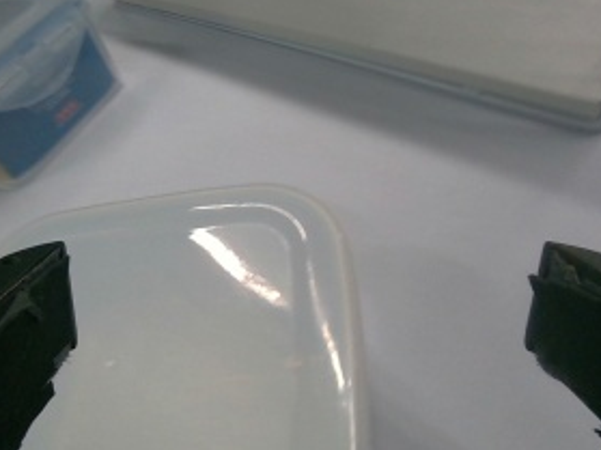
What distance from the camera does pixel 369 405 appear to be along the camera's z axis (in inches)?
6.42

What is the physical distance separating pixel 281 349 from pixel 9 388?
0.123 meters

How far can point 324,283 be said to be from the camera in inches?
7.70

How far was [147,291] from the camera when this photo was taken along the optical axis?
210 mm

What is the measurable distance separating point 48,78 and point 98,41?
0.044 metres

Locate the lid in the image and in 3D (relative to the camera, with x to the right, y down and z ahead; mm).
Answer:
(212, 336), at (-37, 46, 190)

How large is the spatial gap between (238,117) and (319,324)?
14.2cm

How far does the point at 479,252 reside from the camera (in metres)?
0.190

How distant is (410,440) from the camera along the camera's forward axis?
0.505ft

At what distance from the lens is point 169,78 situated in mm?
315

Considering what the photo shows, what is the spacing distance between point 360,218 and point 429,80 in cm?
9.1

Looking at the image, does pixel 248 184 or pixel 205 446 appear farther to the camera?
pixel 248 184

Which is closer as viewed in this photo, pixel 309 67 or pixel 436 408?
pixel 436 408

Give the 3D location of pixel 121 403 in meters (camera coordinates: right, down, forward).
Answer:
(-0.071, 0.071, 0.179)

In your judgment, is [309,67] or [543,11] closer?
[543,11]

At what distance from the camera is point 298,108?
267 millimetres

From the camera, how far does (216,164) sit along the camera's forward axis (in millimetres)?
253

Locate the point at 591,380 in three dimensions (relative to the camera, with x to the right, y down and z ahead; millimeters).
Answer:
(45, 24, 78)
